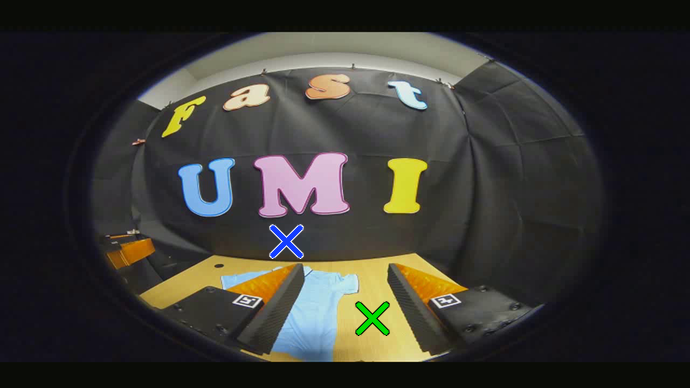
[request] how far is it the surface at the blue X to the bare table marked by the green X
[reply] 514 millimeters
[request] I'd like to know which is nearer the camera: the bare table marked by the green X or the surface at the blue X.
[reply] the bare table marked by the green X
